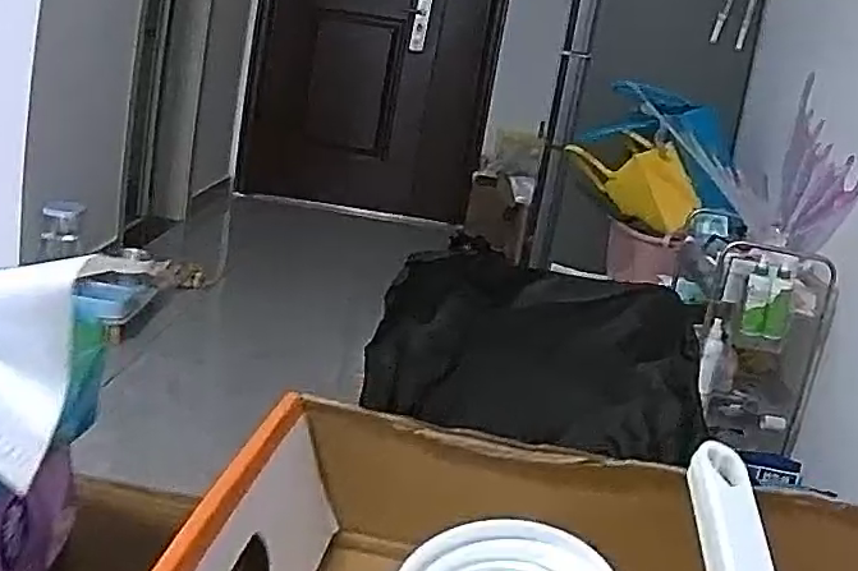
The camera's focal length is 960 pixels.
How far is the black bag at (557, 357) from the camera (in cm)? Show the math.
True size: about 48.0 cm
Endpoints: (382, 317), (696, 390)
Size in pixels = sqrt((696 - 382)^2 + (390 - 317)^2) = 322 px
Depth = focal length * true size / size in pixels = 960 * 48.0 / 322 = 143.1 cm
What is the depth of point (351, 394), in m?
2.502
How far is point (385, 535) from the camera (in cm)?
43.1
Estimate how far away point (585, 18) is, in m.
2.671
